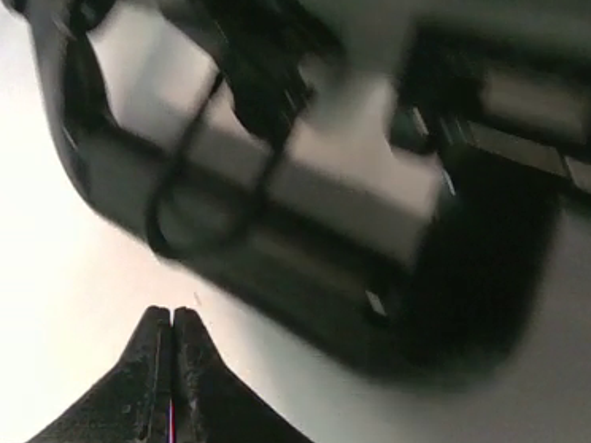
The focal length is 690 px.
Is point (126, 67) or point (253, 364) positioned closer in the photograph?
point (253, 364)

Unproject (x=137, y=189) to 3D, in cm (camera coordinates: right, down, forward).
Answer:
(-3.9, -0.8, 16.5)

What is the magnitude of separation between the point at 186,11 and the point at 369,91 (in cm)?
5.4

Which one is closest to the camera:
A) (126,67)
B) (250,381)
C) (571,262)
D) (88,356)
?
(571,262)

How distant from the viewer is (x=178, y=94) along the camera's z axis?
0.198m

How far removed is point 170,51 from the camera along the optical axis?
0.670ft

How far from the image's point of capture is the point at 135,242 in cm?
19.1

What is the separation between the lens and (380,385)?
147 mm

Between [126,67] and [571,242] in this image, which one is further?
[126,67]

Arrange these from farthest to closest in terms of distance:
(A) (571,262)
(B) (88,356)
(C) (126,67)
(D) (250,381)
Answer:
1. (C) (126,67)
2. (B) (88,356)
3. (D) (250,381)
4. (A) (571,262)

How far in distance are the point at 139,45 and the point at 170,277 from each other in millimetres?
78

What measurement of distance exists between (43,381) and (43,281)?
0.031m

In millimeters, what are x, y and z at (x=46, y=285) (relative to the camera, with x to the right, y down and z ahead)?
(-77, 20, 202)

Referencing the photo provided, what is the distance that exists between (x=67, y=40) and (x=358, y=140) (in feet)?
0.244

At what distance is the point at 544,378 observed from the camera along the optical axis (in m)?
0.134

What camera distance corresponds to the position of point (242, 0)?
0.427 ft

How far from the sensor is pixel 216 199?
15.9 centimetres

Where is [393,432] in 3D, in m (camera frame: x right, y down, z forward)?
(0.019, 0.043, 0.143)

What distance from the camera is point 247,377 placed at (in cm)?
16.2

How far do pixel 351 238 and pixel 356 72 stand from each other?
43 mm

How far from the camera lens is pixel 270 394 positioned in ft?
0.520

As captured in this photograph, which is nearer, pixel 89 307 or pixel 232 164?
pixel 232 164

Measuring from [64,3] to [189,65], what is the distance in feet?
0.158
